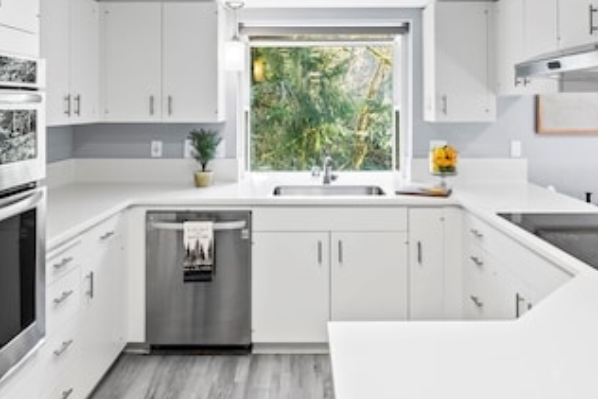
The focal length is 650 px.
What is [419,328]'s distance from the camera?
1483 mm

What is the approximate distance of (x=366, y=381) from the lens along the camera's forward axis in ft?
3.87

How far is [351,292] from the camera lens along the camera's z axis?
378 centimetres

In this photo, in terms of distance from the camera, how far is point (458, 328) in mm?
1463

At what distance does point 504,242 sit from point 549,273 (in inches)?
22.4

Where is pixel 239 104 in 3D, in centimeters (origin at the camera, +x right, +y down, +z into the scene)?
(-42, -67, 453)

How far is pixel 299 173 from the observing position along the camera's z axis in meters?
4.76

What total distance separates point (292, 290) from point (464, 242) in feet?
3.29

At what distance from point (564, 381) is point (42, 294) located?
175 cm

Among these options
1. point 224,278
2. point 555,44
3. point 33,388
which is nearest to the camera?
point 33,388

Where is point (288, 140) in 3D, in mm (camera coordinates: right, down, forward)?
(-75, -434, 4744)

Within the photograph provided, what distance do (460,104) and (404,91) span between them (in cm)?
58

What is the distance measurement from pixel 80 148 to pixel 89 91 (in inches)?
26.1

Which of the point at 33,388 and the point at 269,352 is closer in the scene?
the point at 33,388

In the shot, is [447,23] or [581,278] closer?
[581,278]

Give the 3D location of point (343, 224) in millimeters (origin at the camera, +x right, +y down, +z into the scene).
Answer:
(253, 132, 3744)

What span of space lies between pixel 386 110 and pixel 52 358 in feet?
9.62

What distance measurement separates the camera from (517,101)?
4346 millimetres

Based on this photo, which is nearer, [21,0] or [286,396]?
[21,0]

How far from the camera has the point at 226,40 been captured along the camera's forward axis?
4274mm

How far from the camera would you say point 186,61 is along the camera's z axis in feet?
13.3

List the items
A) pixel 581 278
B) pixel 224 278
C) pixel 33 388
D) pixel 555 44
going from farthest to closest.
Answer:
pixel 224 278
pixel 555 44
pixel 33 388
pixel 581 278

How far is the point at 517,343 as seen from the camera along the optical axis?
136 cm
